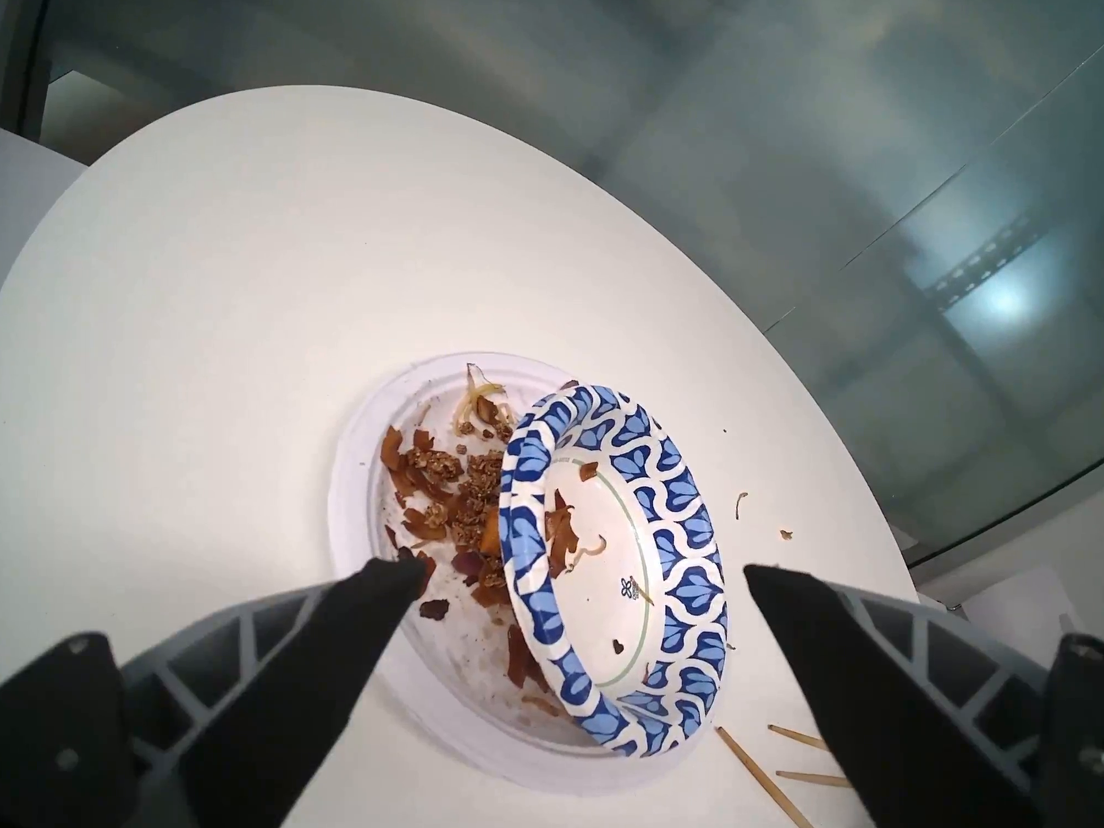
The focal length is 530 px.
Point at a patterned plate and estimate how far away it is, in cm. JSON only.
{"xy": [627, 630], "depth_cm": 30.3}
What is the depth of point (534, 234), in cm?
53.2
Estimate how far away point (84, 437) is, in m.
0.18
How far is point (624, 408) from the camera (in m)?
0.30
